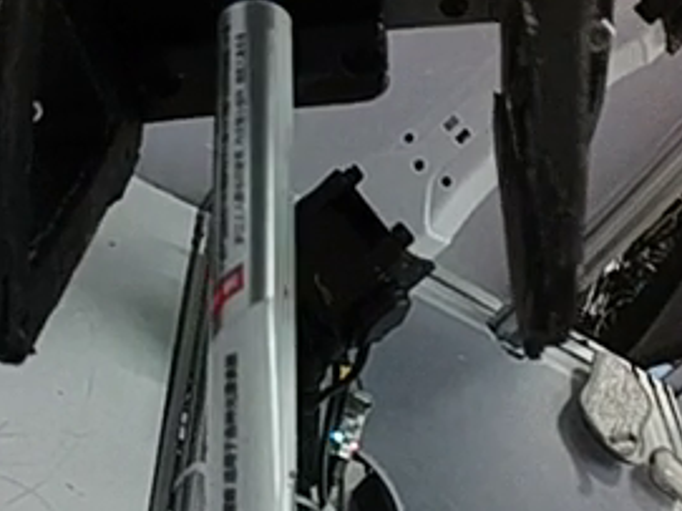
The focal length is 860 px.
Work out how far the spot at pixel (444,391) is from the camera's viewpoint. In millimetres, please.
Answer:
688 mm.
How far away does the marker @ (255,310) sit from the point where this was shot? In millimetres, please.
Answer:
97 mm.
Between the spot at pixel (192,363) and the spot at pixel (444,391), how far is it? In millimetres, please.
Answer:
229 mm.
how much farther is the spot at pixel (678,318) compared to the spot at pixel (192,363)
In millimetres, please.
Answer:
662 mm.
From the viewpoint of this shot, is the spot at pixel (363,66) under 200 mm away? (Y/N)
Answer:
Y.
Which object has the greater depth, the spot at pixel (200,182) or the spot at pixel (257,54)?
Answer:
The spot at pixel (200,182).
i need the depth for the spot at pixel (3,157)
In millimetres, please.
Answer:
105 mm.
